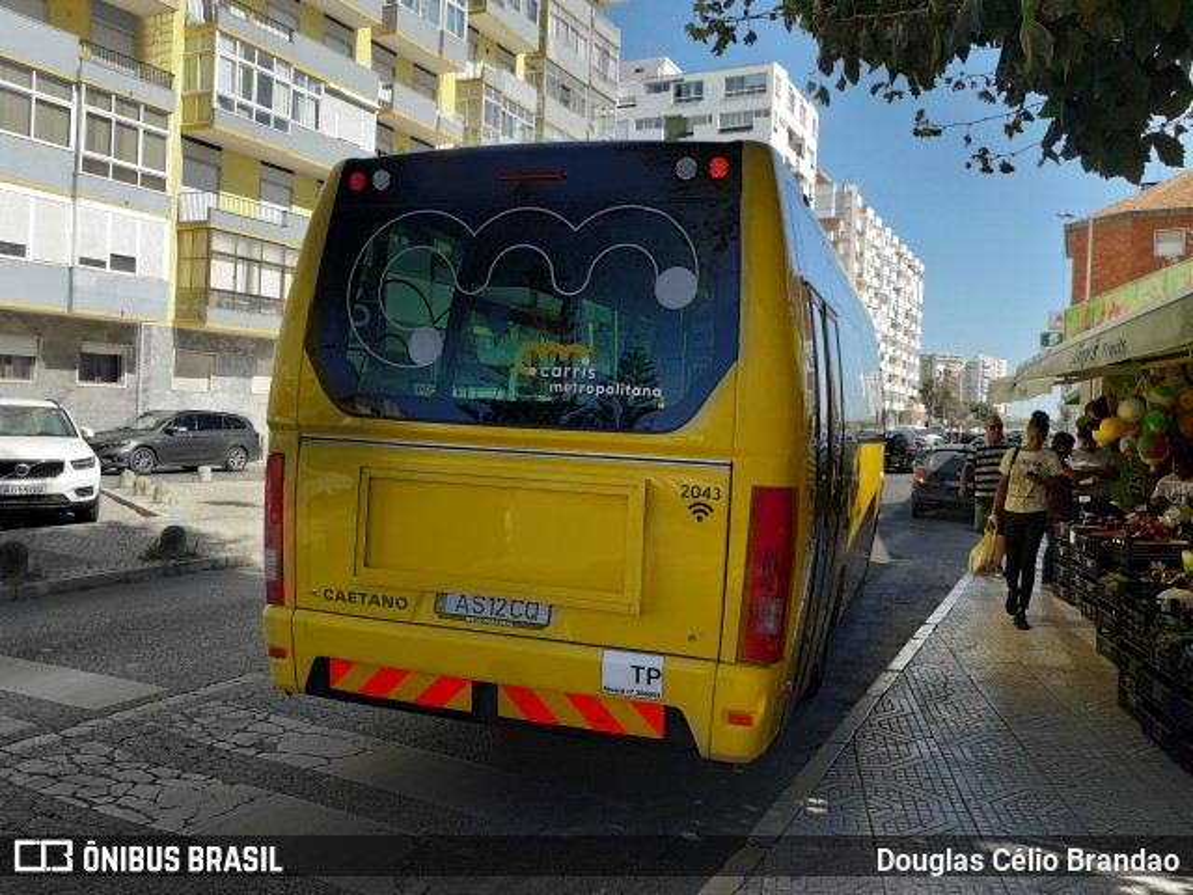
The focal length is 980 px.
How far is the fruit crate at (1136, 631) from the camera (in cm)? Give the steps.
Edges: (1148, 599), (1134, 655)
Physical size ≈ 34.7 cm
Apparent size = √((1148 − 1134)² + (655 − 599)²) = 58 px
Depth = focal length × physical size / apparent size = 980 × 34.7 / 58 = 586.3 cm
